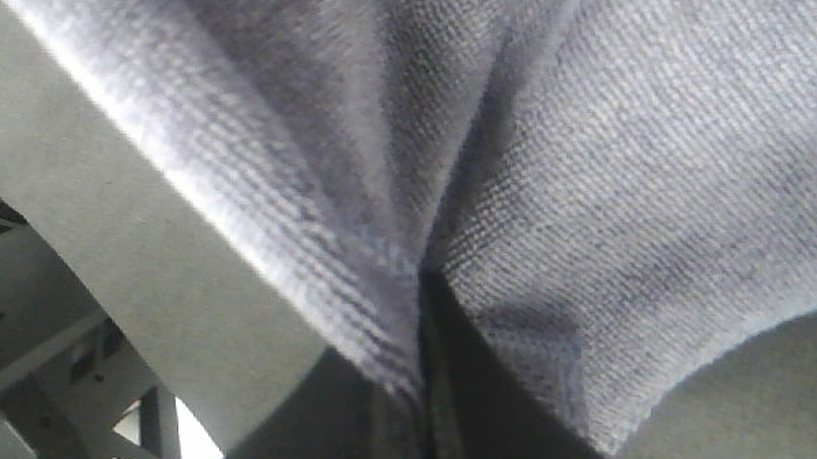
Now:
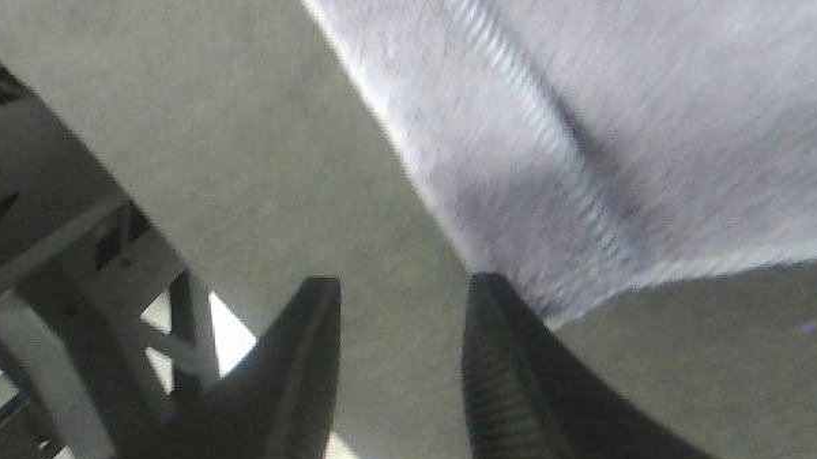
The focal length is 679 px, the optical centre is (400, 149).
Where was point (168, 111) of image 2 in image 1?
[116, 220]
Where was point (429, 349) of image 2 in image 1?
hidden
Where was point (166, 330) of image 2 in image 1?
[135, 441]
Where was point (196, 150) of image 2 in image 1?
[138, 250]
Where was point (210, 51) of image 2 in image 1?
[145, 172]
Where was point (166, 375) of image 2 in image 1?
out of view
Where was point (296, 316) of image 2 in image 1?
on the gripper
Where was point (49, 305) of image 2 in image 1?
[25, 417]
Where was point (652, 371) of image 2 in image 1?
hidden
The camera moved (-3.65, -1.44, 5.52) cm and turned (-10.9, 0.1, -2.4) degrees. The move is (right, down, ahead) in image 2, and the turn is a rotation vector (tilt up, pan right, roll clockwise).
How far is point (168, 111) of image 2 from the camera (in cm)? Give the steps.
Match in image 1: (116, 220)
Lens distortion: small
With the camera's turn undone = (116, 220) rotated by (10.9, -0.1, 2.4) degrees = (115, 78)
Shift in x = 115 - 168 = -53 px
Pixels from centre = 115 - 400 = -285 px
Depth = (focal length · move right - pixels from centre · move ahead) / shift = (679 · (-3.65) - (-285) · 5.52) / (-53) = (-2478.35 - (-1573.2)) / (-53) = -905.15 / (-53) = 17.1 cm
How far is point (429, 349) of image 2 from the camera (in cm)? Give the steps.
Match in image 1: hidden, so can't triangulate
Depth by eye ≈ 18.1 cm
